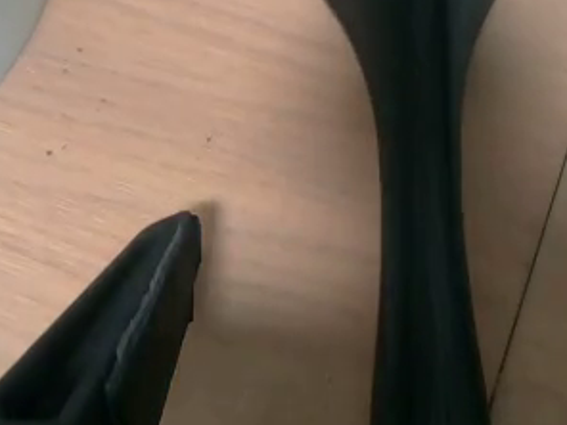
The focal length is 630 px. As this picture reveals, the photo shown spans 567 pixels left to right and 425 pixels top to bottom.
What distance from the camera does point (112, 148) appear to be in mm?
173

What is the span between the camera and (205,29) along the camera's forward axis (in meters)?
0.18

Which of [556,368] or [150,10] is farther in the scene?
[150,10]

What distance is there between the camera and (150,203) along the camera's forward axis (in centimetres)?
16.4

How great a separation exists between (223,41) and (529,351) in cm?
11.6

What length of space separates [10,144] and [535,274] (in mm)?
138

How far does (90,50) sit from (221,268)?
0.07 meters

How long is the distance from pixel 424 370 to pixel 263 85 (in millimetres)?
89

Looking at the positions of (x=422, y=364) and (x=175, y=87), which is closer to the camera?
(x=422, y=364)

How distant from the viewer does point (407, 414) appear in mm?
122

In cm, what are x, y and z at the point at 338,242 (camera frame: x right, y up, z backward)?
(1.4, -0.8, -15.4)

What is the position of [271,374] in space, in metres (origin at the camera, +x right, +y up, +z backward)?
(-0.002, -0.037, -0.143)

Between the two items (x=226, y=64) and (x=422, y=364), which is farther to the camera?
(x=226, y=64)

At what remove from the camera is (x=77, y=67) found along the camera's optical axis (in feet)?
0.60

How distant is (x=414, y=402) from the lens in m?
0.12

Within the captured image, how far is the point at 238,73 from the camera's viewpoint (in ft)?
0.57

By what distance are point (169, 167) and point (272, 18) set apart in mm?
52

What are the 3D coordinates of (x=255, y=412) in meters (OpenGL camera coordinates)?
(-0.006, -0.045, -0.139)

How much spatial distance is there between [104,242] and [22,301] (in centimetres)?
2.4

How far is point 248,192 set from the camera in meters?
0.16

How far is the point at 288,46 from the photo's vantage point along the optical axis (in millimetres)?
176
